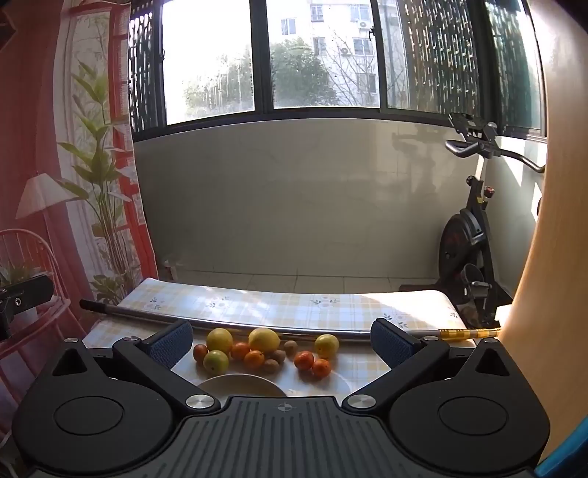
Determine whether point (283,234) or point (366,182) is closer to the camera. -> point (366,182)
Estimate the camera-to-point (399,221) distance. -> 1.53 metres
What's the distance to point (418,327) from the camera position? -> 0.56 metres
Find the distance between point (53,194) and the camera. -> 0.71 metres
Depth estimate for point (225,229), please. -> 1.77 metres
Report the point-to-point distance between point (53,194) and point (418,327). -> 1.20 metres
